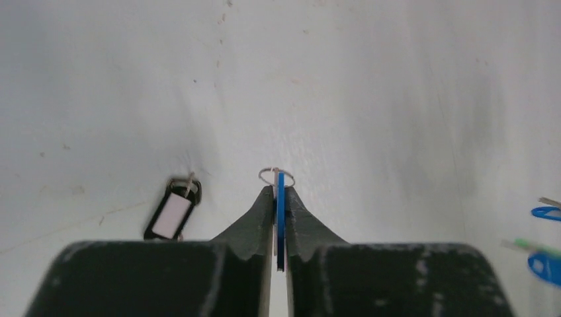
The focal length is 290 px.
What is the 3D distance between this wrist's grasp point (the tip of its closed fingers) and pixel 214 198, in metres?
0.075

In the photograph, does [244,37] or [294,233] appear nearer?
[294,233]

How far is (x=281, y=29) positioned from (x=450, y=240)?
0.862 ft

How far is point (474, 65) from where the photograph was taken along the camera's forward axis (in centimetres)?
27.2

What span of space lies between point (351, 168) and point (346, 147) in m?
0.019

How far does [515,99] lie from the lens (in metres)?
0.296

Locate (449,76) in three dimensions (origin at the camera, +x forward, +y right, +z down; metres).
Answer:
(0.264, 0.156, -0.077)

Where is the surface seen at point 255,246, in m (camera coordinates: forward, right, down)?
(0.076, -0.007, 0.023)

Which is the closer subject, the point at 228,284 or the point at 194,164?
the point at 228,284

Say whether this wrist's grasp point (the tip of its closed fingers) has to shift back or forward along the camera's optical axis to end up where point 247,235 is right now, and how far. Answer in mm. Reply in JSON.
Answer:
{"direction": "back", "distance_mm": 64}

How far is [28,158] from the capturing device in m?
0.167

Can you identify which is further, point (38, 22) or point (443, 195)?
point (443, 195)

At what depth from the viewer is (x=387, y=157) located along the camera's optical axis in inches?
9.91

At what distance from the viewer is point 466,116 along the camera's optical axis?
277mm

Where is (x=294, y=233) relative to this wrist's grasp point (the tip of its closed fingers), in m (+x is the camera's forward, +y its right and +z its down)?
(-0.064, 0.005, 0.003)

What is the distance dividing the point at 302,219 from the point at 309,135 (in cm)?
13.1

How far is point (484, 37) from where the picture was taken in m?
0.272

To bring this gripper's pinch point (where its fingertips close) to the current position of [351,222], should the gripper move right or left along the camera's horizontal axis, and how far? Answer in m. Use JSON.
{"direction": "right", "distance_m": 0.062}

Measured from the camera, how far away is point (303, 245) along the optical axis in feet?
0.246

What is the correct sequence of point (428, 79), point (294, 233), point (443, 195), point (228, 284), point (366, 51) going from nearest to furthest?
point (228, 284), point (294, 233), point (366, 51), point (428, 79), point (443, 195)

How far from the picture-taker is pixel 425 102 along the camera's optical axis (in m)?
0.258

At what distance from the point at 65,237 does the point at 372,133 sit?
0.235m

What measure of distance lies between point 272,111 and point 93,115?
0.116m

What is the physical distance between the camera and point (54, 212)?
0.174m

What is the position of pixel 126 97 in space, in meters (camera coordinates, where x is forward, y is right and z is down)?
(0.180, -0.099, -0.039)

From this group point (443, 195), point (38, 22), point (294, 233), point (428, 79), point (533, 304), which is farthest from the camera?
point (533, 304)

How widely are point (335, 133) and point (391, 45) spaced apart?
90 millimetres
